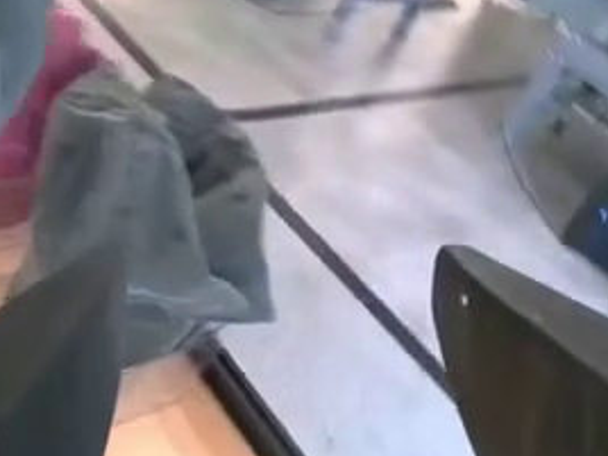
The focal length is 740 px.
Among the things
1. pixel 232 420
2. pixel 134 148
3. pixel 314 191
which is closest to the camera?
pixel 134 148

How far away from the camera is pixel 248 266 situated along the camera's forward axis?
1.430ft

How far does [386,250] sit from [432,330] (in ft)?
1.012

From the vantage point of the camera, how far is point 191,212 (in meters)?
0.400

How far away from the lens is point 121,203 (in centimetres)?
38.6

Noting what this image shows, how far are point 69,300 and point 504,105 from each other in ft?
12.589

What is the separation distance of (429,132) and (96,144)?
2838 mm

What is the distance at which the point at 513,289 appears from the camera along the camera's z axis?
0.295 feet

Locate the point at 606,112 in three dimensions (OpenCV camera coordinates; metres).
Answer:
(1.252, -0.492, 3.231)

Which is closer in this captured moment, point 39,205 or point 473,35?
point 39,205

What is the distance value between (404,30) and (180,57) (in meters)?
1.615

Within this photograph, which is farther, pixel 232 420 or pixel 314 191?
pixel 314 191

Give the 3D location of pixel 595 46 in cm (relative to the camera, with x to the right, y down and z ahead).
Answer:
(114.3, -72.6, 302.9)

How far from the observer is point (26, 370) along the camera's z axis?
0.066 metres

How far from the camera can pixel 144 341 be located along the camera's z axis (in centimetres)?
45.1

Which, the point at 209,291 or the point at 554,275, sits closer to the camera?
the point at 209,291

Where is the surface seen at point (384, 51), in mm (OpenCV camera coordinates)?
(386, -873, 3638)

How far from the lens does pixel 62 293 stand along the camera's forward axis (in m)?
0.083

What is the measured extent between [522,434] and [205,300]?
337 mm

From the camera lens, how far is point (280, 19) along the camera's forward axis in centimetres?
343.9

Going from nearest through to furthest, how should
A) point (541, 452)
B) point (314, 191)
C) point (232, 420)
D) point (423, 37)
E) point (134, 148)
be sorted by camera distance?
point (541, 452)
point (134, 148)
point (232, 420)
point (314, 191)
point (423, 37)

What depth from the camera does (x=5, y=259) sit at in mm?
545
